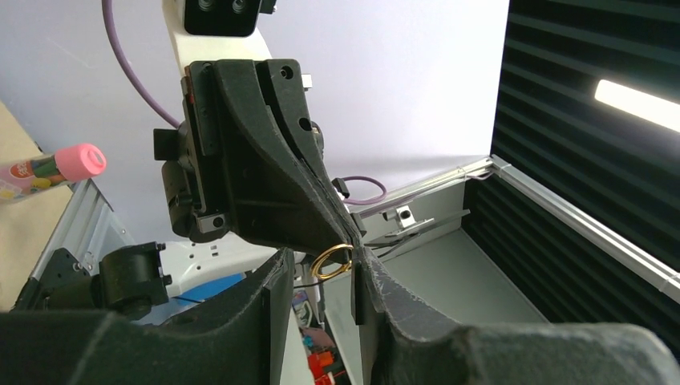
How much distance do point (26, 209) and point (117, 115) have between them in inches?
8.43

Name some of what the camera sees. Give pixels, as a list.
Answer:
- gold ring (332, 262)

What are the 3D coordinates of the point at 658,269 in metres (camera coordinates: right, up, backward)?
(0.569, -0.133, -0.618)

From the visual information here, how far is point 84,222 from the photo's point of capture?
0.588 meters

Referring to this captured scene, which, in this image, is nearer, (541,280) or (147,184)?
(147,184)

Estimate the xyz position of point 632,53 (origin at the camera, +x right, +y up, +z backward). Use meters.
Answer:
(1.517, 0.752, -1.801)

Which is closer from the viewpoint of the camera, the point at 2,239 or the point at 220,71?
the point at 220,71

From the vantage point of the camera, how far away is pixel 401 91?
759 mm

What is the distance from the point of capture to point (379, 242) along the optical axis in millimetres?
848

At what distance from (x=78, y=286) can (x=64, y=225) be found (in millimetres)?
155

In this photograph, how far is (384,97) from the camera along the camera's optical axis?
29.68 inches

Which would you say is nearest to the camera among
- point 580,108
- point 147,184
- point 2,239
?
point 2,239

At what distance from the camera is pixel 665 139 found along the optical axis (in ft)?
5.908

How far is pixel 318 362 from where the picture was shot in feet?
9.389

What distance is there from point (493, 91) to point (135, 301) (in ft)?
2.776

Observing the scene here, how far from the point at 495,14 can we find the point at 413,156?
355 millimetres

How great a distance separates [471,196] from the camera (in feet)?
11.250

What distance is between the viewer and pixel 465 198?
137.52 inches
